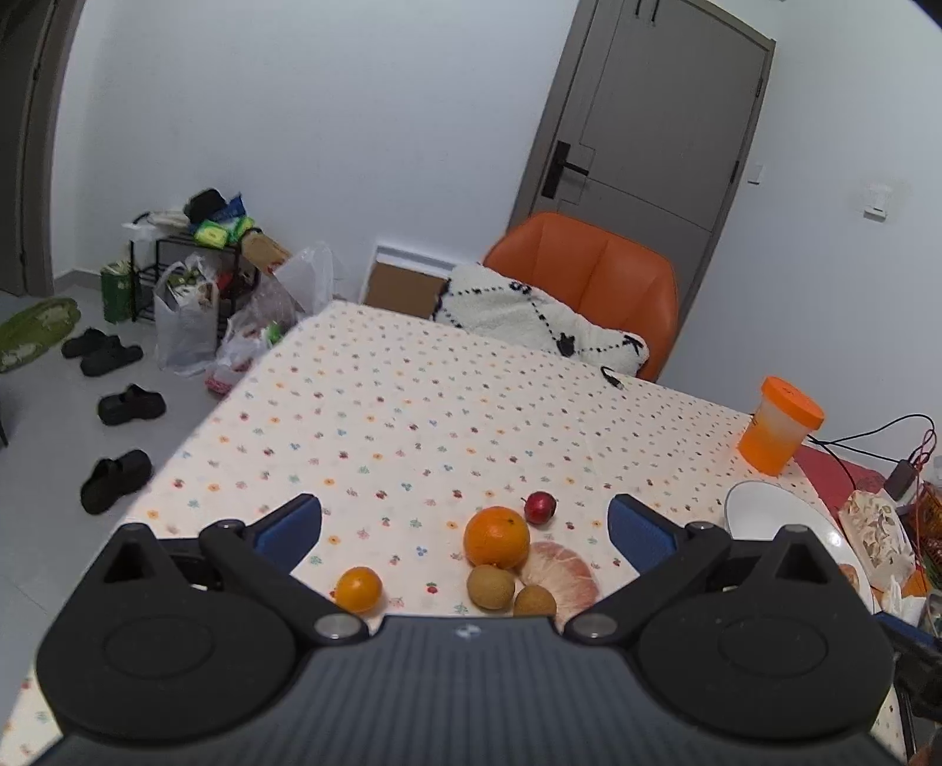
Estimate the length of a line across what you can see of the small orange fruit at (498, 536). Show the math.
Real span ≈ 4.0 cm
Edge pixels: (463, 533), (529, 540)
Span in the image = √((529 − 463)² + (540 − 533)²) = 66 px
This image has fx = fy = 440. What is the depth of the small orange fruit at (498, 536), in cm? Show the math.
Depth = focal length × real span ÷ span in the image = 440 × 4.0 ÷ 66 = 26.7 cm
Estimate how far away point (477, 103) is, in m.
1.391
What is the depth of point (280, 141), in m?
1.443
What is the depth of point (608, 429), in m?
0.457
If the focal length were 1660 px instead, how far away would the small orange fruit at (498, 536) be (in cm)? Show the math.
Depth = focal length × real span ÷ span in the image = 1660 × 4.0 ÷ 66 = 100.6 cm
